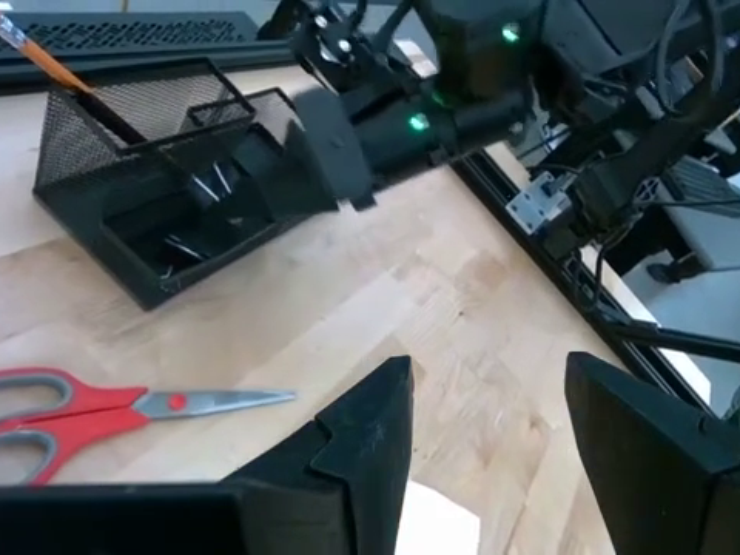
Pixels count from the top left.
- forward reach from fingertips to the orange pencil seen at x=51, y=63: 0.169 m
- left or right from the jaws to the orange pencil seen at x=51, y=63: Left
